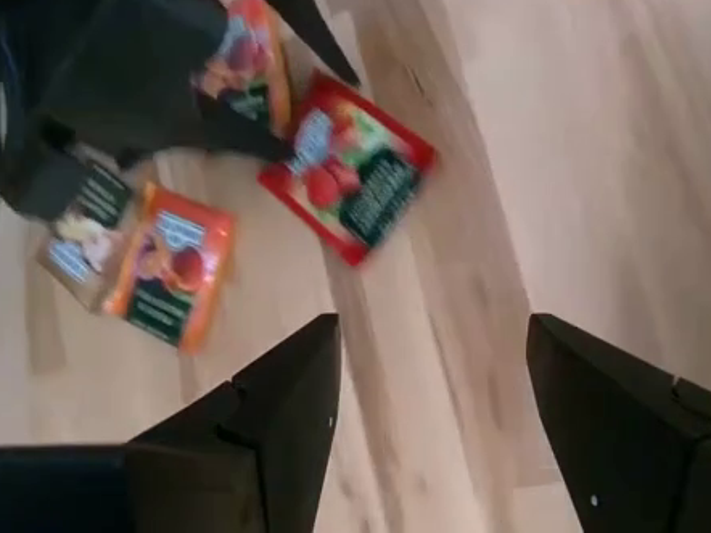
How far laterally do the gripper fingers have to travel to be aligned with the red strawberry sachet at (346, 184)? Left 3.3 centimetres.
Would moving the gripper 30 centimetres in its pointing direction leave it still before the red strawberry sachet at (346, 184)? Nope.
